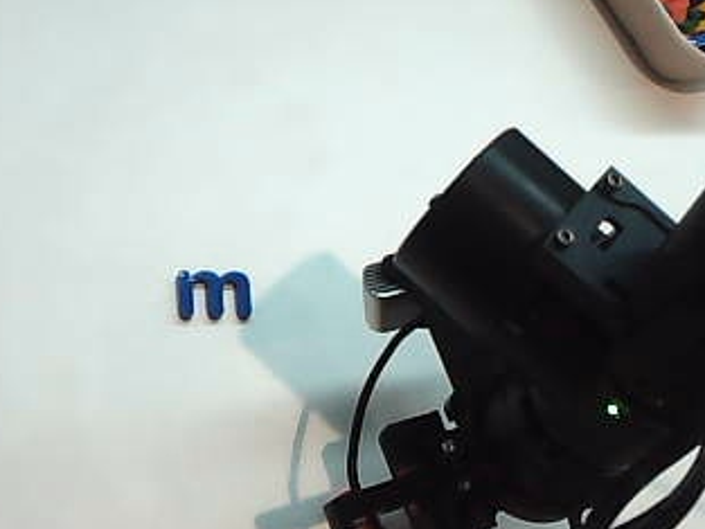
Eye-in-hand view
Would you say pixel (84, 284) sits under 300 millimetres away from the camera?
no
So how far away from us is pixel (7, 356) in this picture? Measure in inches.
18.3
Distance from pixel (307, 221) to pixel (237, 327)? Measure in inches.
2.7
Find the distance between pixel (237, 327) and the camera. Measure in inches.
19.6
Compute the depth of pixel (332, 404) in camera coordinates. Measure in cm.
49.7
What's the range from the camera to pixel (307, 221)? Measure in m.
0.532
